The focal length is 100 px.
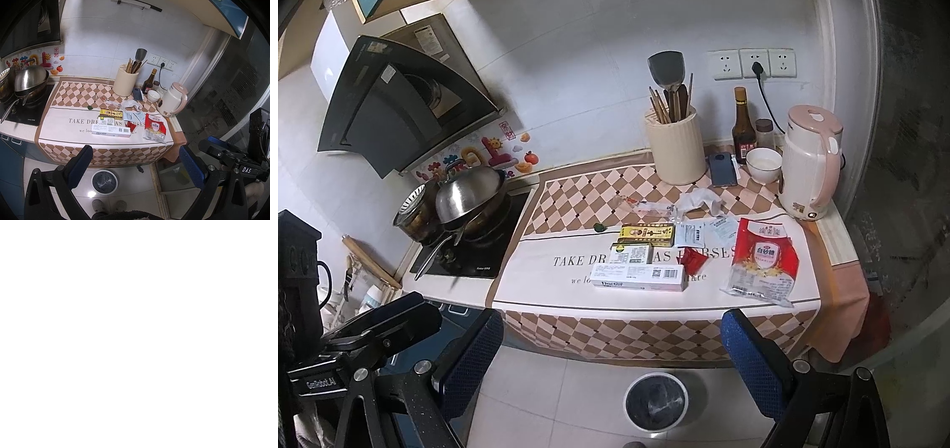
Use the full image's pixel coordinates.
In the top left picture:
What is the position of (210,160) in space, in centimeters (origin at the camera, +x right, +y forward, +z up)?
(55.4, 57.9, -34.3)

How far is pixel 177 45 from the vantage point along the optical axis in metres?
0.659

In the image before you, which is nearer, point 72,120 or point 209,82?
point 72,120

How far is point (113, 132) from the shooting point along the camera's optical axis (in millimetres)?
546

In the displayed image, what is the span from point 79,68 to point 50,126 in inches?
19.73

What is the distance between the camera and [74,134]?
0.474m

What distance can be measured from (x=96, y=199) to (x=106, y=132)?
3.026ft

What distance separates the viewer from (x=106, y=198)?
85.1cm

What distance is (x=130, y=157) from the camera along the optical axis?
2.083ft

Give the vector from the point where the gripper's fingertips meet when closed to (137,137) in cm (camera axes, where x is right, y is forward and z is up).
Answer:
(0.6, 46.9, -9.4)

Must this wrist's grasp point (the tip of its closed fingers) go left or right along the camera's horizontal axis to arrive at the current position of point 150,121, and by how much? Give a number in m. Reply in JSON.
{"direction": "right", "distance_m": 0.095}

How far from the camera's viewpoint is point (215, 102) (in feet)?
1.992

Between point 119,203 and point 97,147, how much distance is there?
0.905m

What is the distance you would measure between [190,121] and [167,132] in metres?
0.317

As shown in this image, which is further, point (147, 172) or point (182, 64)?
point (147, 172)

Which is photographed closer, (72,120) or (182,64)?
(72,120)

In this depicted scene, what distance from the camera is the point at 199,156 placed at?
693 mm

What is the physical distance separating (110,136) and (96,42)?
2.079ft

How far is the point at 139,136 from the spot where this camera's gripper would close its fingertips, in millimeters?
482

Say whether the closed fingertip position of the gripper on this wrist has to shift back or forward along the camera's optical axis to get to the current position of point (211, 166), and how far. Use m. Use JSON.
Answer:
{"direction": "back", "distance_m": 0.065}

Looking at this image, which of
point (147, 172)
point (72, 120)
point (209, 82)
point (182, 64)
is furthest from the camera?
point (147, 172)

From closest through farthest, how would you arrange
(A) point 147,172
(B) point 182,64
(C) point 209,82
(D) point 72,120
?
(D) point 72,120 → (C) point 209,82 → (B) point 182,64 → (A) point 147,172

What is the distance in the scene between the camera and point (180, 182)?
80.8 cm

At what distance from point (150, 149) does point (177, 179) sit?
0.617 metres

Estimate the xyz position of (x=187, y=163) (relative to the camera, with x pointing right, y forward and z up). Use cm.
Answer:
(5.2, 8.9, -4.9)

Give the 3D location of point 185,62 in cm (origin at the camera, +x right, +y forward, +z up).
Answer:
(44.3, 79.3, 47.4)

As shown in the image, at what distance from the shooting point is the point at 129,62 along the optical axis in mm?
605
